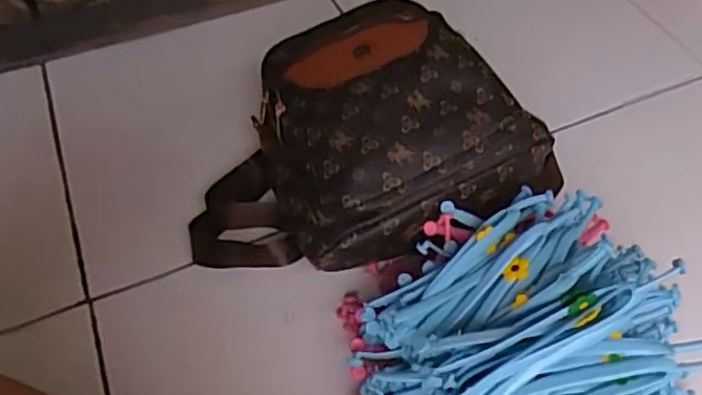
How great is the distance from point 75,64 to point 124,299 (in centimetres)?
36.7

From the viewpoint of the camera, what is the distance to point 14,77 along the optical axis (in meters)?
0.89

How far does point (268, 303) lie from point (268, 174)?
0.528 feet

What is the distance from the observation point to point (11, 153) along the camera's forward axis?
2.881ft

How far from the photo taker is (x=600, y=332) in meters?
0.48

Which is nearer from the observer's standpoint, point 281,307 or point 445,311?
point 445,311

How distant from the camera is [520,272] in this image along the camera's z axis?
1.807 feet

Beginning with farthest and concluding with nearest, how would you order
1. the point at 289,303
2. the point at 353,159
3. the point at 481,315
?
the point at 289,303 → the point at 353,159 → the point at 481,315

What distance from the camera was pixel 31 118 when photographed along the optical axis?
0.89 m

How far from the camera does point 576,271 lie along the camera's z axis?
0.51m

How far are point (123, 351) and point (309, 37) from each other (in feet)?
1.21

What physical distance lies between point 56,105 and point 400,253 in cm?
51.9

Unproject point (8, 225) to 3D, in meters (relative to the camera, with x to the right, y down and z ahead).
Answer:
(-0.419, 0.033, 0.888)

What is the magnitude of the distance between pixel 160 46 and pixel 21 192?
0.822ft

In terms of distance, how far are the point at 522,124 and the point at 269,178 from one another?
30.0 centimetres

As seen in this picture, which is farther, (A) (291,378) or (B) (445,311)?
(A) (291,378)

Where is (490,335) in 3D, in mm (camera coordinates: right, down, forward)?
(105, 104, 504)

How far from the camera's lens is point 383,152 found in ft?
2.00

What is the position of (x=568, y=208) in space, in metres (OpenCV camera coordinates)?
(0.187, 0.010, 0.566)

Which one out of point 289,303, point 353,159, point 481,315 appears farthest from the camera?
point 289,303

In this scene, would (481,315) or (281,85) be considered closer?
(481,315)

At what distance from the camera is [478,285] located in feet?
1.81

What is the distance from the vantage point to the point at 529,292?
53.5 cm
